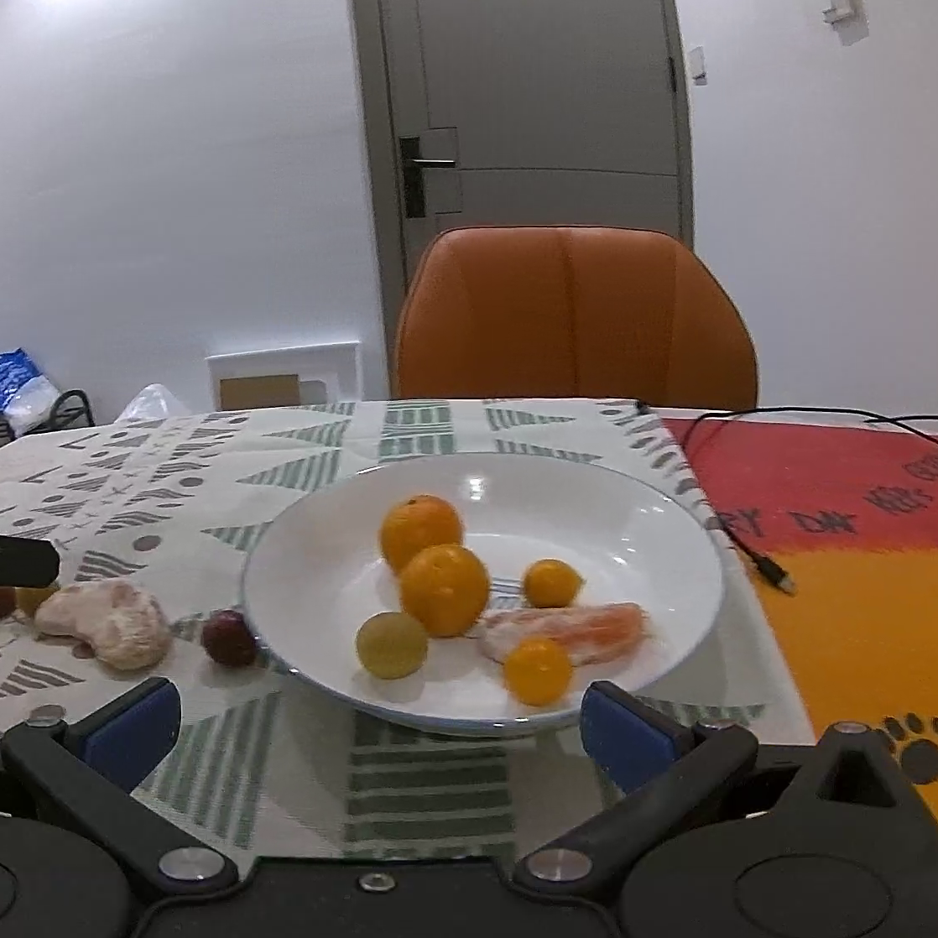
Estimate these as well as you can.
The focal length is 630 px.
Kindly provide the distance between the plate at (315, 575) and the round yellow-green fruit at (393, 640).
(A) 4.2 cm (B) 2.6 cm (C) 6.8 cm
Answer: (C) 6.8 cm
What's the distance from my viewpoint to the plate?
(A) 50.1 cm (B) 29.6 cm (C) 17.5 cm (D) 84.8 cm
Answer: (B) 29.6 cm
With the gripper opened to 1 cm, will the round yellow-green fruit at (393, 640) fit between the fingers?
(A) No (B) Yes
Answer: (A) No
